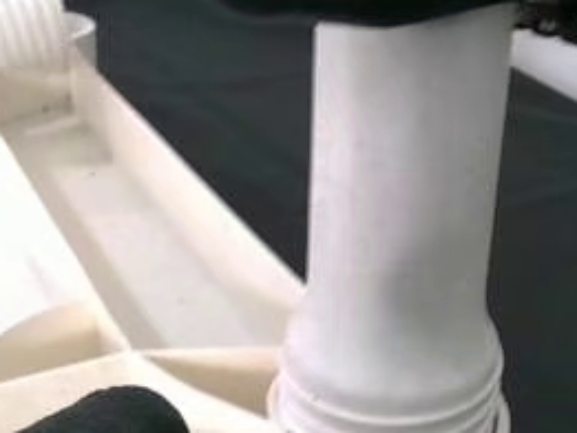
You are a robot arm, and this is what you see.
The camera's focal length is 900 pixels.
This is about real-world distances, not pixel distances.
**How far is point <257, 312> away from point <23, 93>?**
About 20.0cm, straight-line.

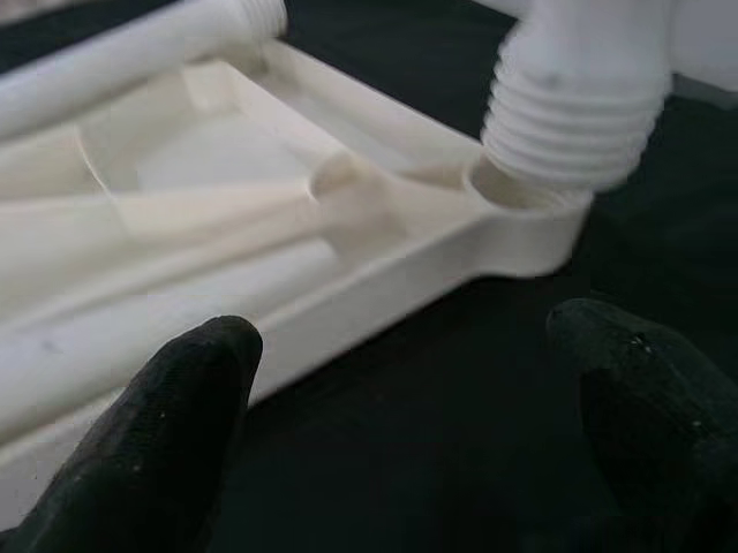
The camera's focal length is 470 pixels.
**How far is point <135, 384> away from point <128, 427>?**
About 1.1cm, straight-line.

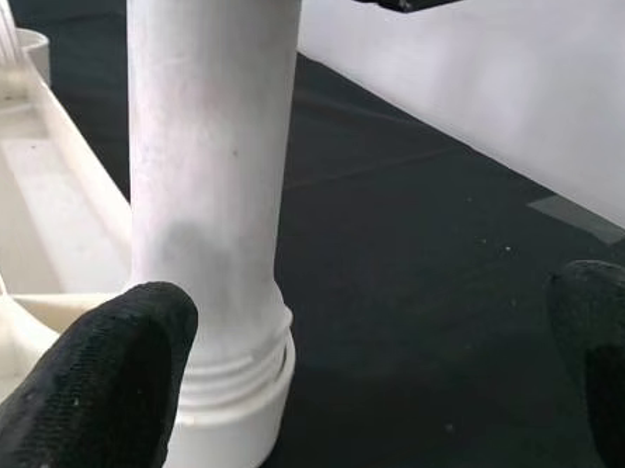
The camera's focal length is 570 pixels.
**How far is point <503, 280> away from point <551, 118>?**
About 16.3cm, straight-line.

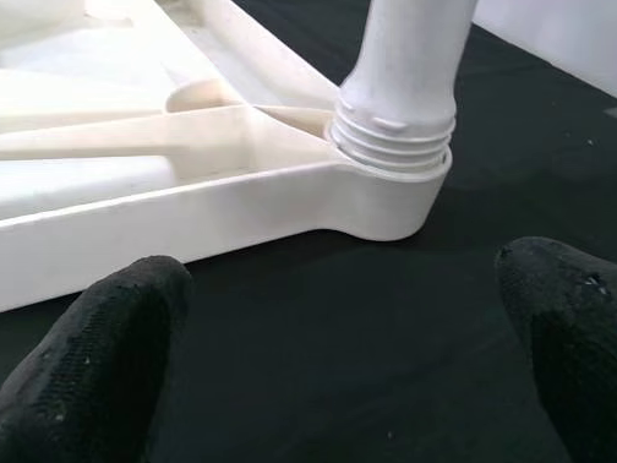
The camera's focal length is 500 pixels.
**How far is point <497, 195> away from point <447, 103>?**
About 10.0cm, straight-line.

